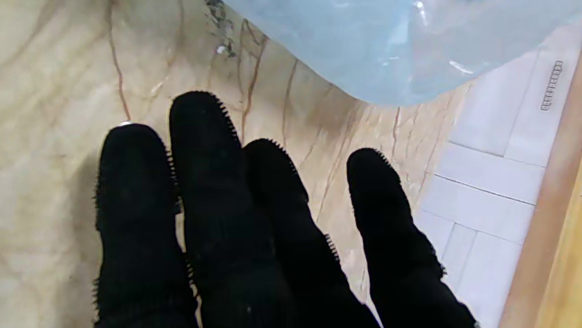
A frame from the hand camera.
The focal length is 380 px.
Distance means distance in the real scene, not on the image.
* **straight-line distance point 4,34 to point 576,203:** 474 mm
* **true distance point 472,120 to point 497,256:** 177 mm
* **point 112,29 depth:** 126 mm
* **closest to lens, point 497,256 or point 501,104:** point 497,256
